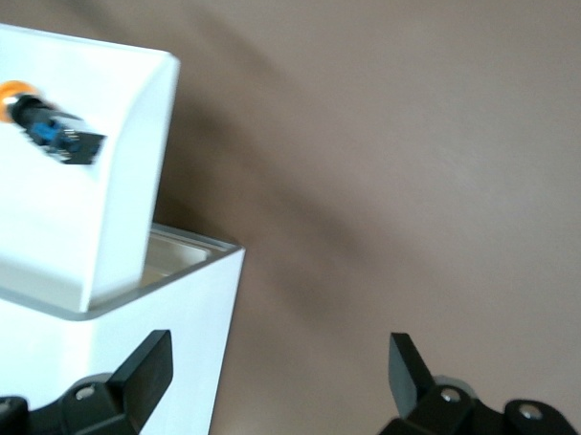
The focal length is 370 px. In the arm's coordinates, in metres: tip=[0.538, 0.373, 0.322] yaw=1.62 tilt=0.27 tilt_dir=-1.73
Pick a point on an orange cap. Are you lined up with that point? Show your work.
Orange cap: pixel (22, 88)
Where the gripper would land: (363, 236)
Gap right in the image: about -0.257 m
Gap up in the image: about 0.153 m
Image right, in the arm's axes = (cos(yaw), sin(yaw)) = (cos(1.62), sin(1.62)) = (-0.049, 0.999)
Image up, in the arm's axes = (-sin(yaw), cos(yaw)) = (-0.999, -0.049)
Move = gap right * image right + gap up * image up = -0.257 * (-0.049, 0.999) + 0.153 * (-0.999, -0.049) = (-0.140, -0.264) m
Goal = tip + move = (0.538, 0.373) + (-0.140, -0.264) = (0.398, 0.109) m
Distance to move = sqrt((-0.140)^2 + (-0.264)^2) = 0.299 m
Lined up (within 0.02 m)? 0.299 >= 0.02, so no
